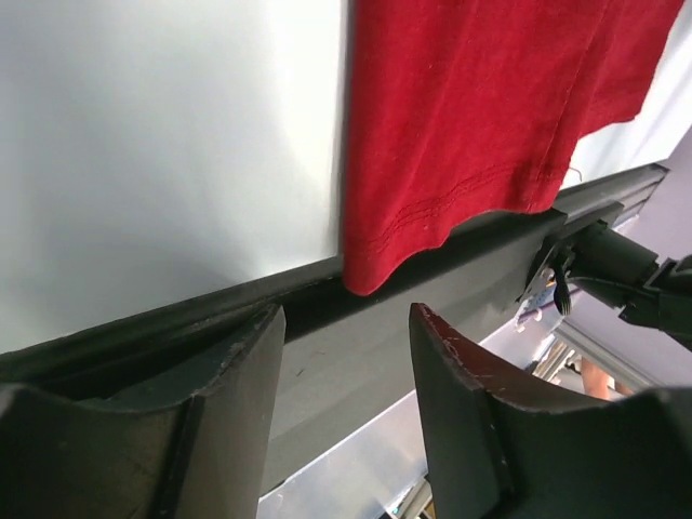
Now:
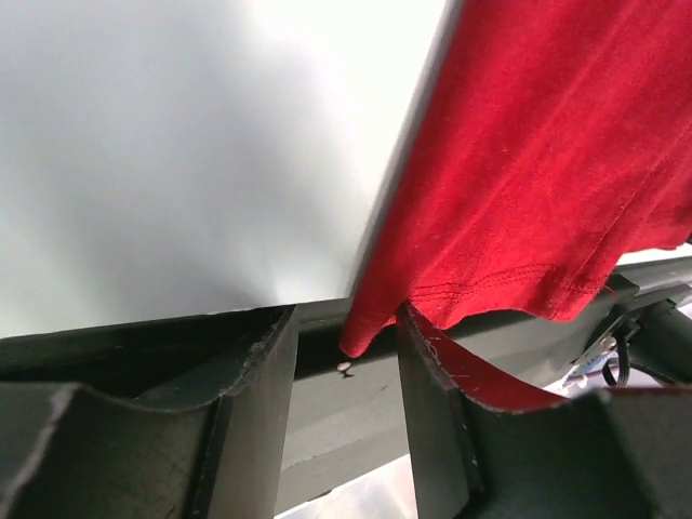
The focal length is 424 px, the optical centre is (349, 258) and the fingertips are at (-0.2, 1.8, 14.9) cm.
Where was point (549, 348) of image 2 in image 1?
[487, 293]
